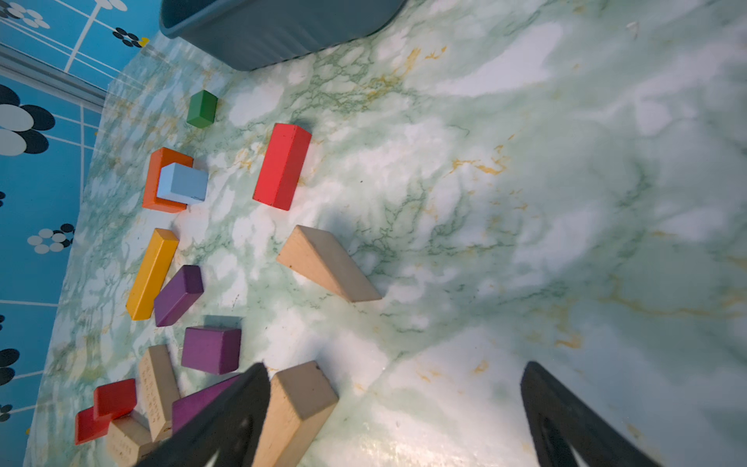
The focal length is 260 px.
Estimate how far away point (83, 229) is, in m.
0.47
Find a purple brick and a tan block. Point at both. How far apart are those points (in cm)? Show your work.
Purple brick: pixel (180, 294), depth ≈ 23.7 cm
Tan block: pixel (156, 372), depth ≈ 23.8 cm
Difference across the image ≈ 7.0 cm
Depth difference = 23.8 - 23.7 = 0.1 cm
Distance = sqrt(difference across the image^2 + depth difference^2) = sqrt(7.0^2 + 0.1^2) = 7.0 cm
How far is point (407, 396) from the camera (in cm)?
13.5
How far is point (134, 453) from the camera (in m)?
0.23
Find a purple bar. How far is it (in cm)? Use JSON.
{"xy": [188, 406], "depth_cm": 19.2}
